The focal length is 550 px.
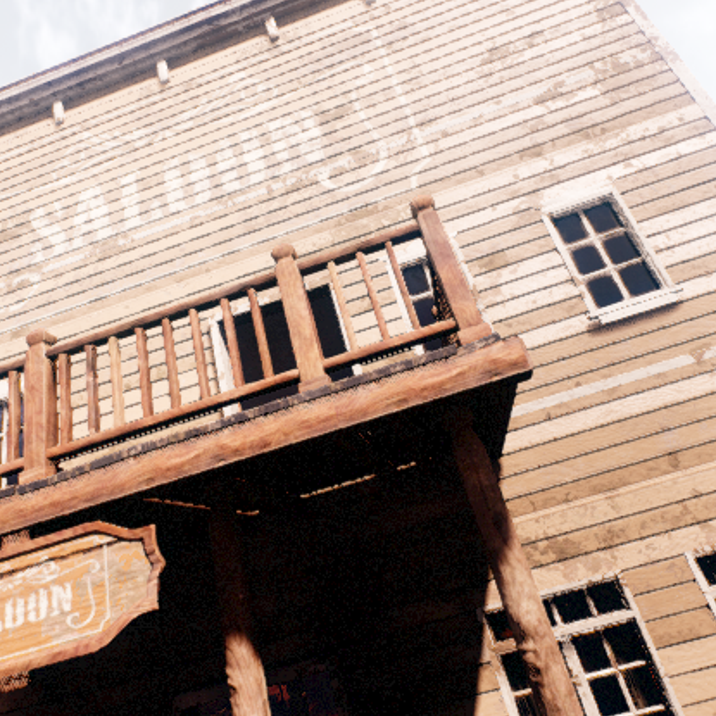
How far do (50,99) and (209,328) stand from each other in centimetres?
573

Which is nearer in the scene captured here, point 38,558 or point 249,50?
point 38,558

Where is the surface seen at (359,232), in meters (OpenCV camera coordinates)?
(0.02, -1.70, 7.19)

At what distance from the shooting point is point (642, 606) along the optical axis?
18.0 ft

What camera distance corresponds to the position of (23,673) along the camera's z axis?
3085 millimetres

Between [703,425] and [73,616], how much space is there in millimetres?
5721

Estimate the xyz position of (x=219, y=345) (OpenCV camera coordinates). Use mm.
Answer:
(-1761, -188, 6978)

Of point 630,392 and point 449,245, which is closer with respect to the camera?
point 449,245

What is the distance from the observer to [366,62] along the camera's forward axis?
8071 millimetres

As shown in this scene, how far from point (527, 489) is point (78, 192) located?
7771 millimetres

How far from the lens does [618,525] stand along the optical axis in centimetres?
569

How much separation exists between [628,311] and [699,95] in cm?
317

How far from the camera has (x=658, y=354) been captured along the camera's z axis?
6069 mm

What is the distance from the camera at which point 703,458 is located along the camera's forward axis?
5.72 metres

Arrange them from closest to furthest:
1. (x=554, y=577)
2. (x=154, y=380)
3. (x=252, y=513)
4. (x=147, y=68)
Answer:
(x=554, y=577) → (x=252, y=513) → (x=154, y=380) → (x=147, y=68)

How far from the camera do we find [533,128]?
23.5ft

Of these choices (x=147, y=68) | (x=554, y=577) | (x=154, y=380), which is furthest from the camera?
(x=147, y=68)

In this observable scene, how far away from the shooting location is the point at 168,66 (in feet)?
29.2

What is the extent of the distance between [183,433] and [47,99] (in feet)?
29.2

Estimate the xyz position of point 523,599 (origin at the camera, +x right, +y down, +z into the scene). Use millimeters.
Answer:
(886, 1276, 3193)

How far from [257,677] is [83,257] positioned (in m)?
6.65

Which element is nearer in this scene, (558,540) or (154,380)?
(558,540)

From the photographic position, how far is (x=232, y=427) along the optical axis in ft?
10.6
